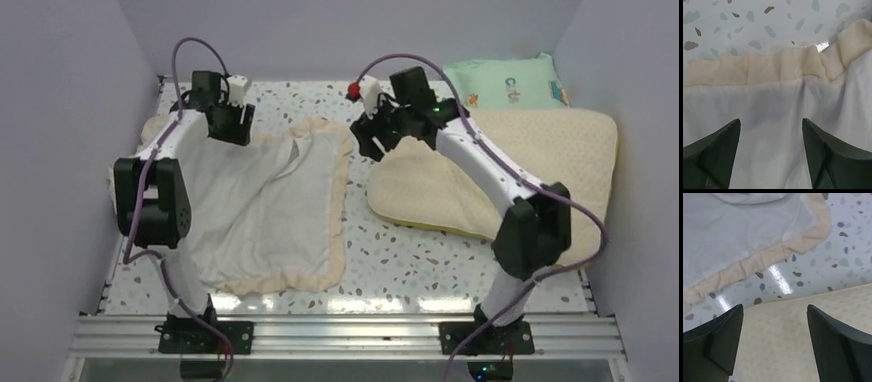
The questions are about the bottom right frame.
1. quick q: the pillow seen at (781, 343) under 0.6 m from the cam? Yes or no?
Yes
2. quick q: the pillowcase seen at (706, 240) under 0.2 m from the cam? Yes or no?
No
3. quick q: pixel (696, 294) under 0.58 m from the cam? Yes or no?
Yes
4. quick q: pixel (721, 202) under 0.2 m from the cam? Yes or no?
No
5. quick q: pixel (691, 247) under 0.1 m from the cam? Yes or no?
No
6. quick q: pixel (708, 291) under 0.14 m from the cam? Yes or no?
No
